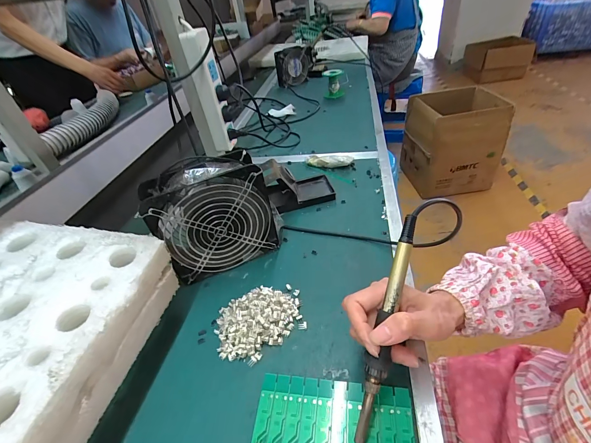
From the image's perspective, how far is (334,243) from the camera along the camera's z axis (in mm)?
440

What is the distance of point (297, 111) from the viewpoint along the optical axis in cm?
89.3

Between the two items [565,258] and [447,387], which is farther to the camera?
[447,387]

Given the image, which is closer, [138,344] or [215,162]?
[138,344]

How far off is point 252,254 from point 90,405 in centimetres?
24.1

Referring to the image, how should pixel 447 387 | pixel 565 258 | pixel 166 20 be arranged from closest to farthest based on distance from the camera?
pixel 565 258, pixel 447 387, pixel 166 20

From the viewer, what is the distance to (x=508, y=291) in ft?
0.985

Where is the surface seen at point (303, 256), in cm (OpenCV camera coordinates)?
(1.2, 5.2, 42.9)

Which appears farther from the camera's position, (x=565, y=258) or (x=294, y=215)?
(x=294, y=215)

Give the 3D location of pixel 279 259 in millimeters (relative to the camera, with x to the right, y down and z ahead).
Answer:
(-24, 57, 433)

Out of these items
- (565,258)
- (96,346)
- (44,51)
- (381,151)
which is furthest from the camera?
(44,51)

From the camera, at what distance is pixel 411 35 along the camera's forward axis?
1738 mm

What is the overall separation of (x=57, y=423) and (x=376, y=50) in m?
1.971

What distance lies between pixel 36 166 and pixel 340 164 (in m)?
0.808

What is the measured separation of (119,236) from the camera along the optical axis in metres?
0.323

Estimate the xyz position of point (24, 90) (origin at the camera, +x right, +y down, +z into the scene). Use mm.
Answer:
(-1180, -571, 1269)

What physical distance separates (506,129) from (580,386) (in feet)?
5.521

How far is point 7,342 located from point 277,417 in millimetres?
233

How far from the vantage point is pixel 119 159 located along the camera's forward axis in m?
0.649

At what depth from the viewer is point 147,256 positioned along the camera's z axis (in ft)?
0.992

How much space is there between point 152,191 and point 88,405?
23.0 centimetres

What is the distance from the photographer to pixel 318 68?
122.4cm

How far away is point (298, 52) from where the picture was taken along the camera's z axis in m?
1.090
